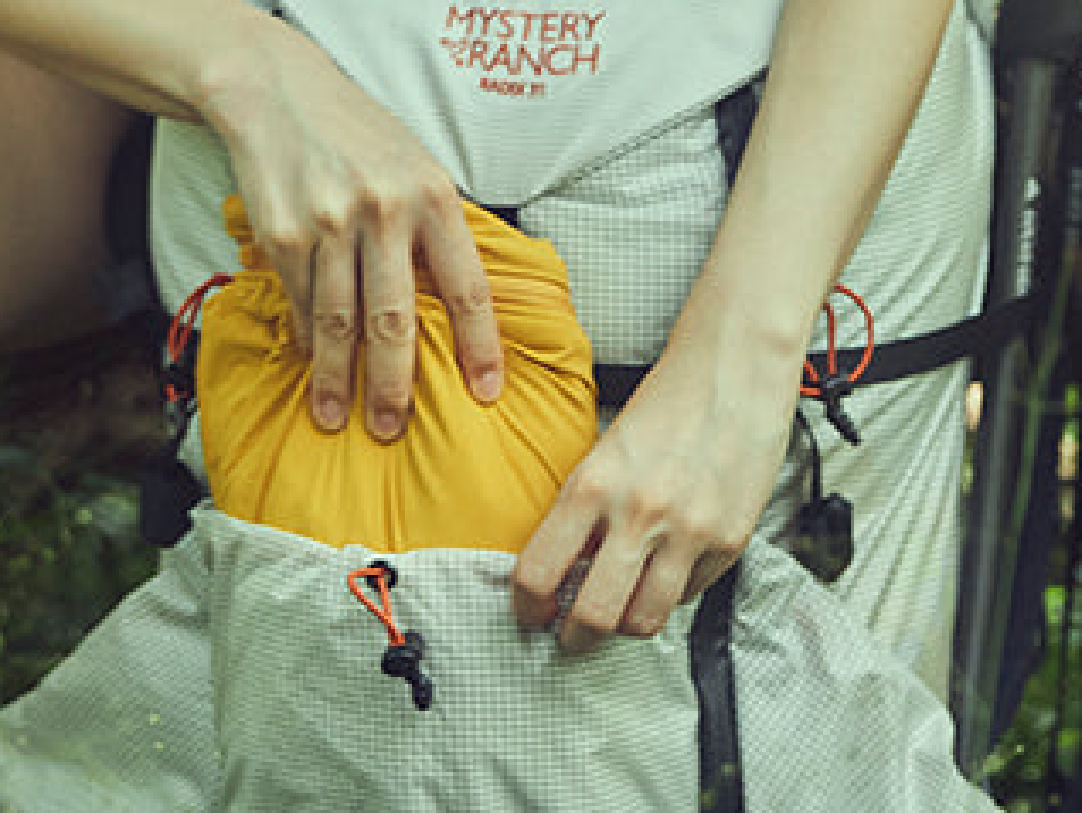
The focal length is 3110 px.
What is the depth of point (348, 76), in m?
1.186
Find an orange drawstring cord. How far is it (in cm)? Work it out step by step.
Pixel: (389, 620)
Edges: (365, 566), (427, 705)
Size in pixels = √((427 - 365)² + (705 - 566)²) = 152 px
Actual size ≈ 5.4 cm
Distance from the camera = focal length · actual size / size in pixels = 3110 · 5.4 / 152 = 110.5 cm
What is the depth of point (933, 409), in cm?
122.6
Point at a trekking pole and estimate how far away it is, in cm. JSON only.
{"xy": [1036, 158], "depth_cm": 126.4}
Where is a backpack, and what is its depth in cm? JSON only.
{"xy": [478, 787], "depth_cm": 111.0}
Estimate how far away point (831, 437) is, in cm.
118.9
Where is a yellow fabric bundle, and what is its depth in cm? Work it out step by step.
Pixel: (444, 430)
Edges: (199, 426), (593, 399)
Size in pixels = √((593 - 199)² + (426 - 399)²) = 395 px
Actual size ≈ 14.5 cm
Distance from the camera = focal length · actual size / size in pixels = 3110 · 14.5 / 395 = 114.2 cm
